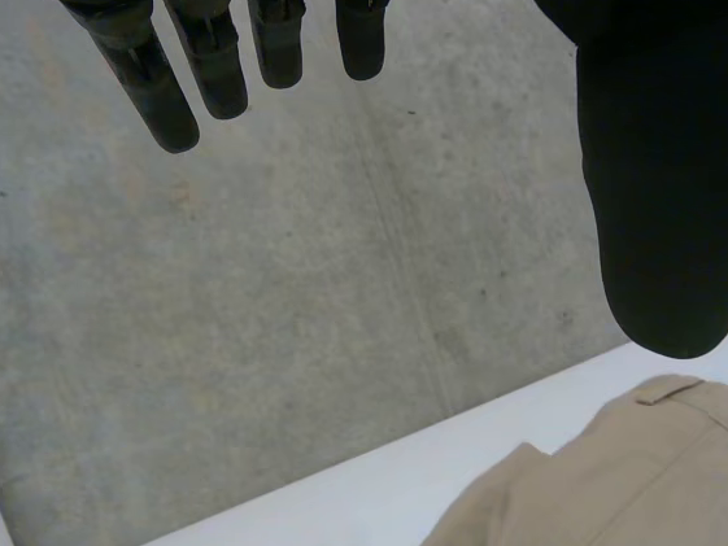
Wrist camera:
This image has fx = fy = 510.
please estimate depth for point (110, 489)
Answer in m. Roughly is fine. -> Roughly 0.65 m from the viewpoint.
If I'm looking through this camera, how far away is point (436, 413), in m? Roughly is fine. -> Maybe 0.73 m.
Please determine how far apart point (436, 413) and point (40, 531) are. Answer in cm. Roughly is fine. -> Around 52 cm, point to point.
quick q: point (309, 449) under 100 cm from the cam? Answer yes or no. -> Yes
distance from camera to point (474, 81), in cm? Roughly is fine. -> The depth is 72 cm.
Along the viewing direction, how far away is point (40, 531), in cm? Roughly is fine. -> Close to 64 cm.
